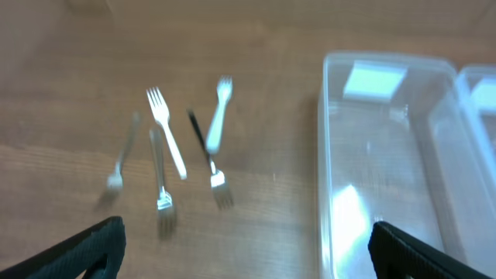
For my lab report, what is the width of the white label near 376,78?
Around 3.3 inches

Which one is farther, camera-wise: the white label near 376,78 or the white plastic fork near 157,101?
The white plastic fork

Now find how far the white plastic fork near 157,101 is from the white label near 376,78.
Around 14.8 inches

